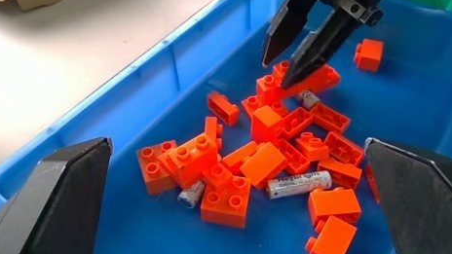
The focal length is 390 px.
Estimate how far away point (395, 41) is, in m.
0.346
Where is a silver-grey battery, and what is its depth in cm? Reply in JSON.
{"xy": [190, 198], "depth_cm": 25.5}
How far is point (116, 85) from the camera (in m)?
0.266
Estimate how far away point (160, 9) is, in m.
0.438
